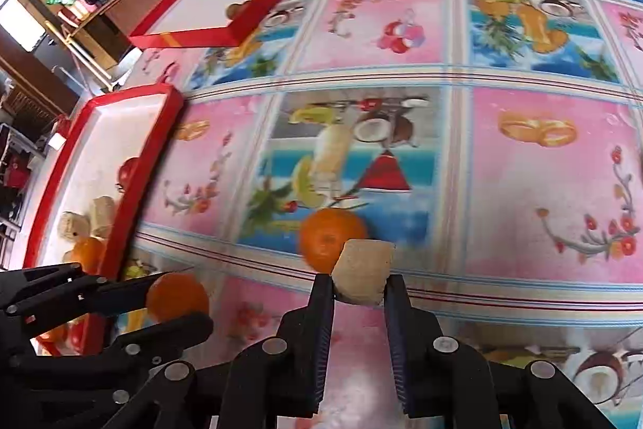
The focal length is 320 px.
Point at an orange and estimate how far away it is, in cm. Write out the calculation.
Location: (325, 231)
Edge pixels: (304, 258), (352, 212)
Size in the image = sqrt((352 - 304)^2 + (258 - 212)^2) = 66 px
Physical size ≈ 3.4 cm
Distance = focal length * physical size / size in the image = 320 * 3.4 / 66 = 16.5 cm
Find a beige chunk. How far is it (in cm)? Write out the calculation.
Location: (363, 266)
Edge pixels: (335, 265), (387, 276)
Size in the image = sqrt((387 - 335)^2 + (276 - 265)^2) = 53 px
Physical size ≈ 2.0 cm
Distance = focal length * physical size / size in the image = 320 * 2.0 / 53 = 12.1 cm
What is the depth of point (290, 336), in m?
0.085
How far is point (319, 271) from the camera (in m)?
0.164
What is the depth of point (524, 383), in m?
0.063
